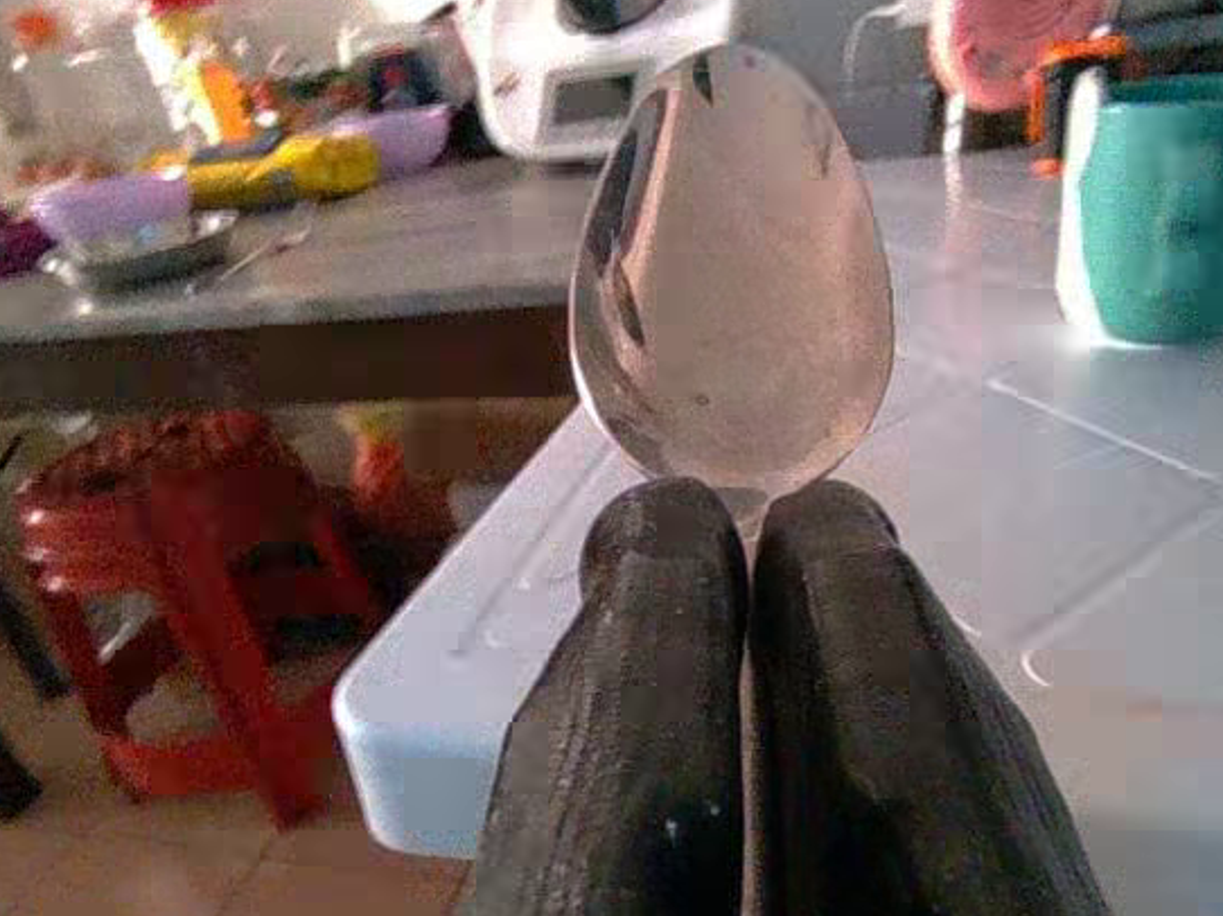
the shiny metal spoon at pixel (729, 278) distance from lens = 11.7 cm
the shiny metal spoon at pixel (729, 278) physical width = 4.6 cm
